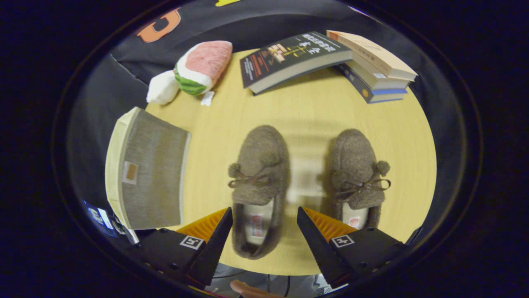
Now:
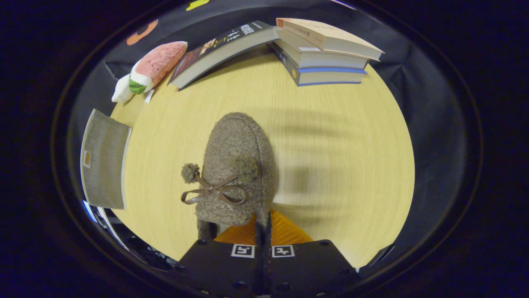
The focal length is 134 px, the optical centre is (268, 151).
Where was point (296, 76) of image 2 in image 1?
[368, 96]
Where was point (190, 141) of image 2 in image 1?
[296, 149]
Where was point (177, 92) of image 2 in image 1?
[252, 97]
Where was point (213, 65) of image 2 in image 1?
[295, 74]
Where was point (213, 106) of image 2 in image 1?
[308, 116]
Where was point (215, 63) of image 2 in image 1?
[298, 73]
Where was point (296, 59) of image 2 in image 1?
[368, 81]
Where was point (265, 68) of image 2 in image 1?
[336, 83]
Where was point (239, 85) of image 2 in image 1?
[324, 98]
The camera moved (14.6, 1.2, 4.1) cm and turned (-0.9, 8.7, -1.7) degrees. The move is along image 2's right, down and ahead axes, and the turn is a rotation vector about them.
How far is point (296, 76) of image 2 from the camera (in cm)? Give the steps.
In image 1: (368, 96)
Lens distortion: too large to triangulate
Depth: about 20.3 cm
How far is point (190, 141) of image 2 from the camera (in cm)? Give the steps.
In image 1: (296, 149)
Lens distortion: too large to triangulate
Depth: about 19.8 cm
